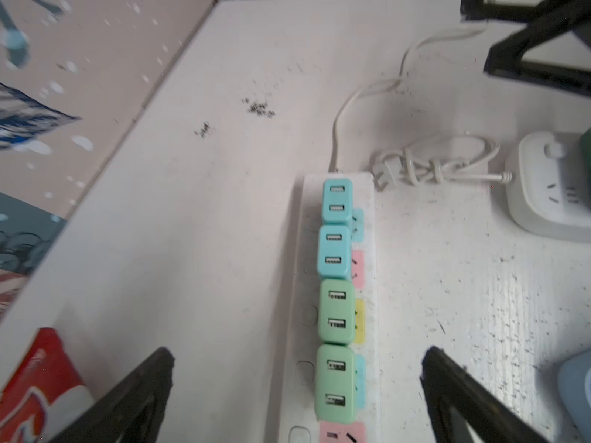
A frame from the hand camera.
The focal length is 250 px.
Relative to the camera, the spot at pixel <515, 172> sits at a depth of 24.5 centimeters.
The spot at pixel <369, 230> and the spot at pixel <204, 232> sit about 20.2 centimeters from each other.
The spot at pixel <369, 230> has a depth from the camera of 24.5 centimeters.
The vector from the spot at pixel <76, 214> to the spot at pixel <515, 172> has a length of 56.5 centimeters.
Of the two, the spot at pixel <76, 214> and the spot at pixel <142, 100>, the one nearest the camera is the spot at pixel <76, 214>.
